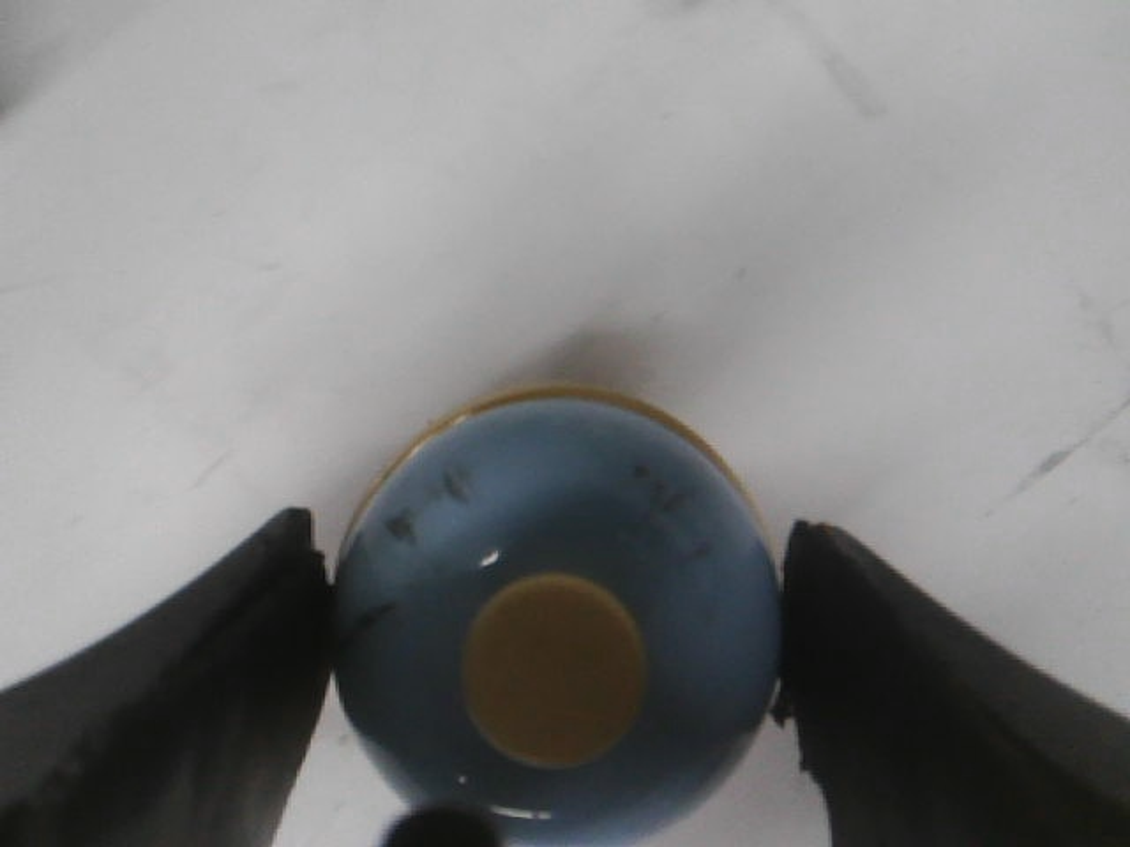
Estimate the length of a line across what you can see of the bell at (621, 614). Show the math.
Actual size ≈ 5.5 cm
Edge pixels: (334, 614), (777, 614)
Size in the image = 777 − 334 = 443 px
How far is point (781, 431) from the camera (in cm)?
17.3
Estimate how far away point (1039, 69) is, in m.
0.179
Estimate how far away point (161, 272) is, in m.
0.172
